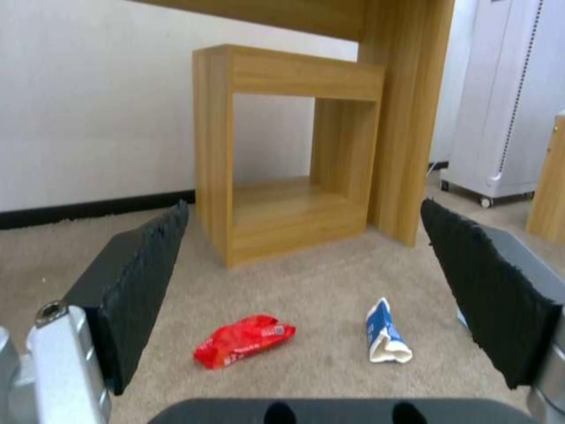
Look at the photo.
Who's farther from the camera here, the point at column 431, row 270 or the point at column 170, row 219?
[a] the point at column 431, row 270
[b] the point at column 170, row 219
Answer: [a]
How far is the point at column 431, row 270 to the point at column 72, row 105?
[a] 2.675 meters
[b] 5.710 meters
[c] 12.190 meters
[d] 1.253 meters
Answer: [d]
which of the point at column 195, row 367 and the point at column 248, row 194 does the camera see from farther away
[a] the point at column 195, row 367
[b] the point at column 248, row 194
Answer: [b]
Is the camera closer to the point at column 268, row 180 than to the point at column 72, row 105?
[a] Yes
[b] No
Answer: [b]
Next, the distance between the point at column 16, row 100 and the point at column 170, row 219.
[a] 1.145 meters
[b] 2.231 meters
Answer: [a]
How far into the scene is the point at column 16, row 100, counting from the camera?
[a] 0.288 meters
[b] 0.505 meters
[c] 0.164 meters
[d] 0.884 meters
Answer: [d]
